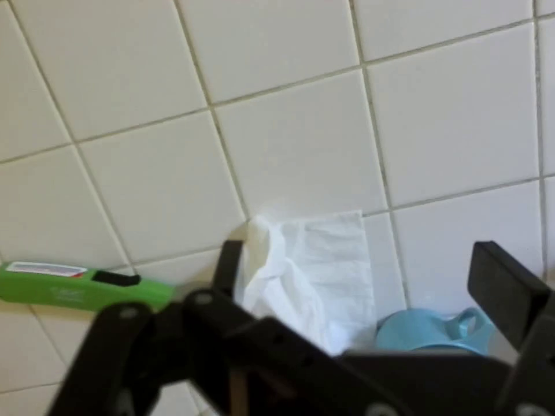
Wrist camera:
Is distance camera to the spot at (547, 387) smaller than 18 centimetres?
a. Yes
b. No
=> a
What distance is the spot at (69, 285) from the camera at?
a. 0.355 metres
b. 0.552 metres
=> a
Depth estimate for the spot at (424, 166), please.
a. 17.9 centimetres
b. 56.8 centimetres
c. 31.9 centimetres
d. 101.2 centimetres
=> c
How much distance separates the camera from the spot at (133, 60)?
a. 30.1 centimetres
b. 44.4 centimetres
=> a
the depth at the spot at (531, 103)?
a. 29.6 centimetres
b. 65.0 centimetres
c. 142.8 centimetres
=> a
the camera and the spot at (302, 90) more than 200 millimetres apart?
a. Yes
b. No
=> a
